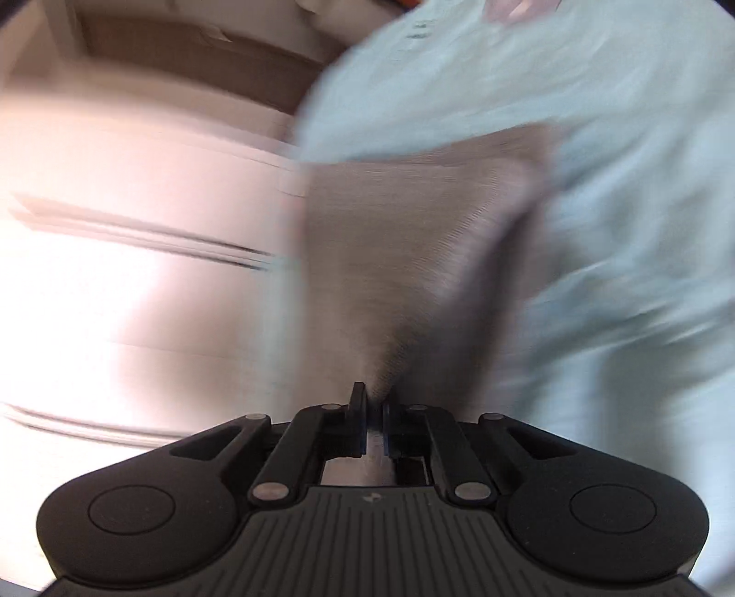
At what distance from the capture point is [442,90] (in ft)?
0.772

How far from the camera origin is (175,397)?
1.279 metres

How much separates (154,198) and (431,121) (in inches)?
52.61

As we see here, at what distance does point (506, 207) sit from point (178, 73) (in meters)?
3.485

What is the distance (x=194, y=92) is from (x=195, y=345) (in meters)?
2.666

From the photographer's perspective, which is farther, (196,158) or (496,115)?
(196,158)

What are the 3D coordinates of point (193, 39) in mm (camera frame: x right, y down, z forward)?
(-1448, -2202, 1859)

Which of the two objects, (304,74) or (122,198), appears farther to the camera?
(304,74)

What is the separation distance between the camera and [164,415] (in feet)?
4.106

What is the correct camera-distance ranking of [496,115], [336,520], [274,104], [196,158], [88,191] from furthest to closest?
[274,104]
[196,158]
[88,191]
[496,115]
[336,520]

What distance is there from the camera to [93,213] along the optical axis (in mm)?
1005

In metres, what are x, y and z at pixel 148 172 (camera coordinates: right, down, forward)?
(-0.914, -0.566, 1.118)

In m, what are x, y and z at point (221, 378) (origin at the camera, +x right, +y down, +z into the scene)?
(-0.660, 0.299, 1.397)

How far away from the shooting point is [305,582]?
0.118 ft

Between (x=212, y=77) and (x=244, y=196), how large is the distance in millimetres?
2111

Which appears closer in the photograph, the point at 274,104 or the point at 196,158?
the point at 196,158

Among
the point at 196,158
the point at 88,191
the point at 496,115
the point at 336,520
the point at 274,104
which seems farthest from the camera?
the point at 274,104

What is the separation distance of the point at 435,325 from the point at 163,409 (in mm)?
1501

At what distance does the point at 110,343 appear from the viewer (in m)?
1.098

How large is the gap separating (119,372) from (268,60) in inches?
103.92

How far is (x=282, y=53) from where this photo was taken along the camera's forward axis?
2185 millimetres

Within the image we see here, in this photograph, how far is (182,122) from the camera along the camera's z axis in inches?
45.65

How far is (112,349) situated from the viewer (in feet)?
3.628
